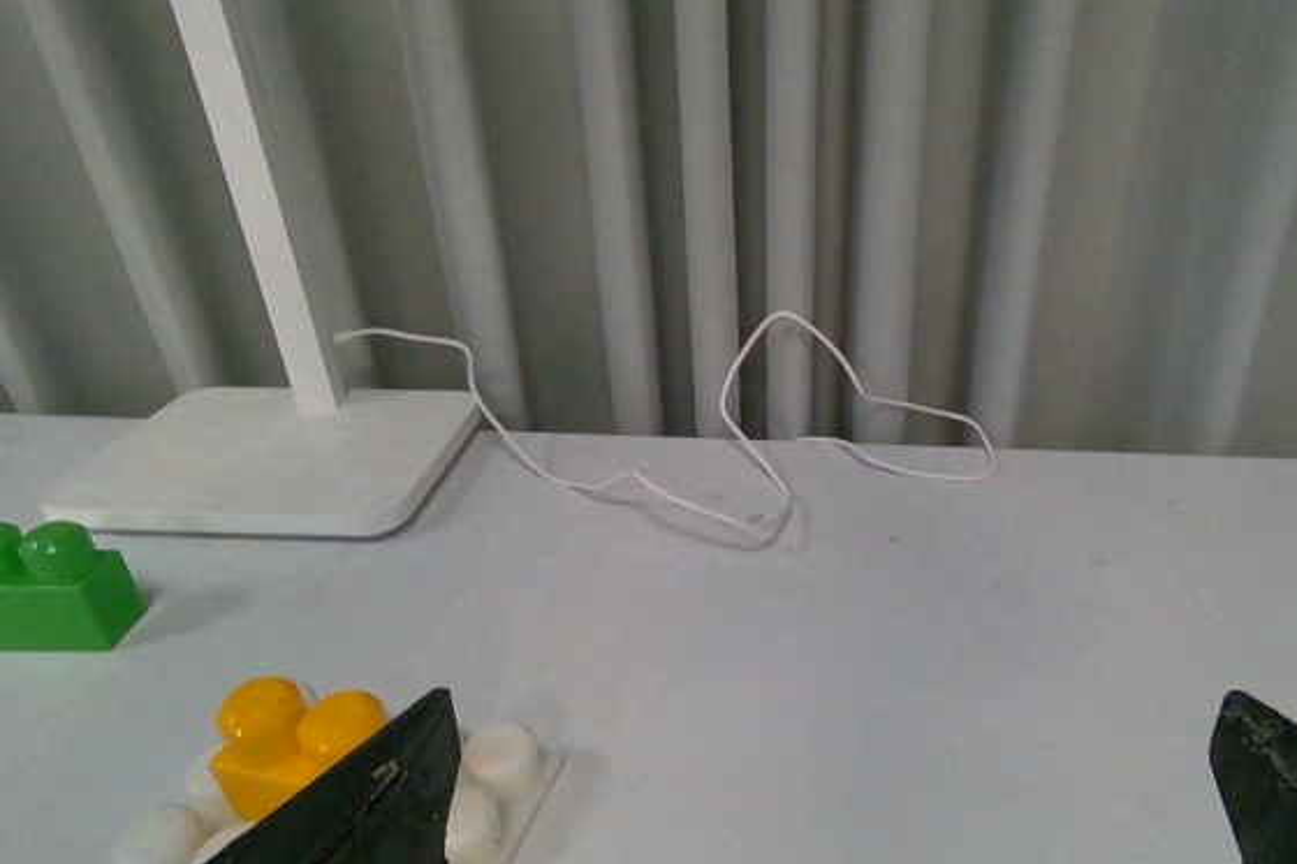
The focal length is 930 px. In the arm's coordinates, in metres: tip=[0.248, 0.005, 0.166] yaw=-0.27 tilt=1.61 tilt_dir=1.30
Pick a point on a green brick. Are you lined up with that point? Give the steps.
Green brick: pixel (70, 594)
Going straight down, the gripper lands: below the picture
Error right in the picture ≈ -0.309 m
Error up in the picture ≈ 0.259 m
Picture right, in the arm's axes = (cos(yaw), sin(yaw)) = (cos(-0.27), sin(-0.27)) = (0.964, -0.267)
Picture up, in the arm's axes = (-sin(yaw), cos(yaw)) = (0.267, 0.964)
Move = error right · picture right + error up · picture up = -0.309 · (0.964, -0.267) + 0.259 · (0.267, 0.964) = (-0.229, 0.332) m
New position = tip + move = (0.248, 0.005) + (-0.229, 0.332) = (0.019, 0.337) m
Distance to move = √((-0.229)² + 0.332²) = 0.403 m
Lined up (within 0.02 m)? 0.403 ≥ 0.02, so no
